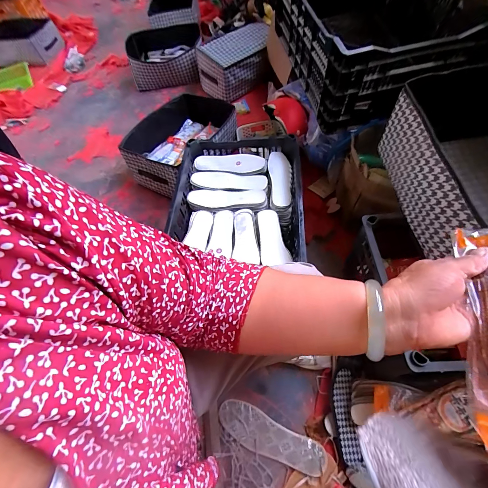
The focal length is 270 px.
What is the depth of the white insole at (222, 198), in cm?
78.5
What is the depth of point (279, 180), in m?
0.777
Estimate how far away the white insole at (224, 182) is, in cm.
81.1
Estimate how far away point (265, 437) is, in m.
0.635
